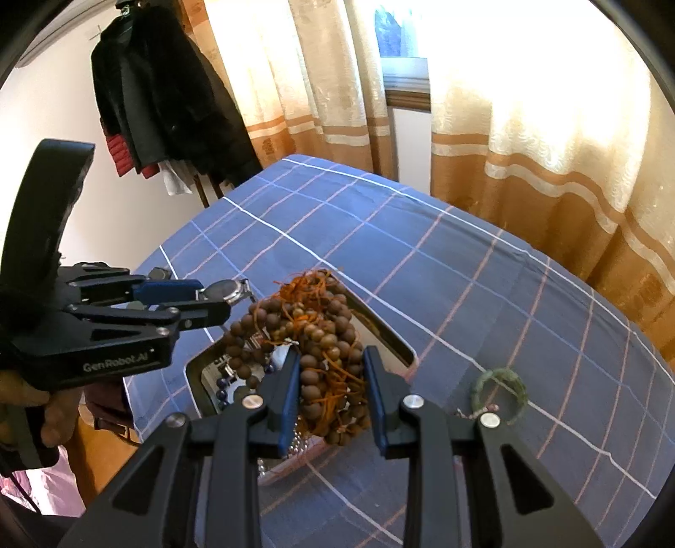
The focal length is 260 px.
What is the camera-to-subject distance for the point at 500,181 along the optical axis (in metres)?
0.48

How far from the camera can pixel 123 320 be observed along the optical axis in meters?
0.10

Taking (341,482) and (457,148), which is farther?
(457,148)

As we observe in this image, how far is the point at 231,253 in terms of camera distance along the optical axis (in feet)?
1.34

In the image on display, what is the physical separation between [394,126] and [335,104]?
0.23 m

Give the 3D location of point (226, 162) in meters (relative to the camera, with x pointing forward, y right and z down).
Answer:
(0.978, -0.456, -0.553)

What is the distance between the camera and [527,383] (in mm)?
198

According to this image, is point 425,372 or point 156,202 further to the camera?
point 156,202

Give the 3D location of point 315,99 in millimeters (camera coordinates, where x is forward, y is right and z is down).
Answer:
(643, -44, -582)

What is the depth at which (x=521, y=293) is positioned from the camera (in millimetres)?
257

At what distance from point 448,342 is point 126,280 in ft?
0.98

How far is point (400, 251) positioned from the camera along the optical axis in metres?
0.34

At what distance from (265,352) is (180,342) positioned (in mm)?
271

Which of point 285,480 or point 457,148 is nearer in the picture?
point 285,480

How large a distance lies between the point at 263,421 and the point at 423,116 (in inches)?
33.45

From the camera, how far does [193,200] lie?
133.8cm

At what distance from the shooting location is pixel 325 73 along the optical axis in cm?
55.2
